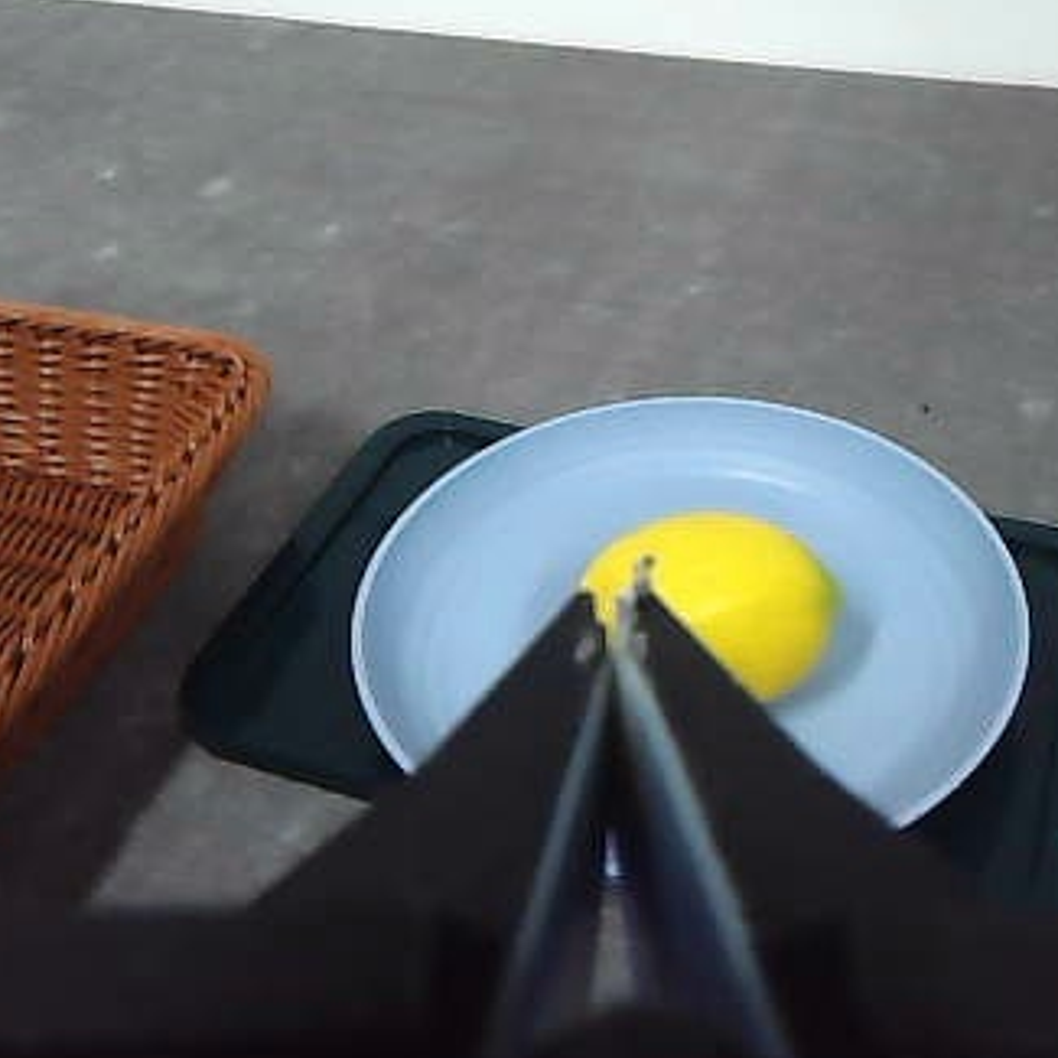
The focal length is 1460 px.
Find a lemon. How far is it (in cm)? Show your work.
Position in the image: (734, 577)
Opposite edges: (618, 540), (827, 640)
Size in pixels = √((827 - 618)² + (640 - 540)²) = 232 px
Physical size ≈ 6.5 cm
Depth = focal length · physical size / size in pixels = 1460 · 6.5 / 232 = 40.9 cm
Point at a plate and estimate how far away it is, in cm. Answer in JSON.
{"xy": [906, 701], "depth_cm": 42.9}
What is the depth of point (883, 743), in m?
0.417
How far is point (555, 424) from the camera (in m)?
0.507
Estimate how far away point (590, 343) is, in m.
0.598
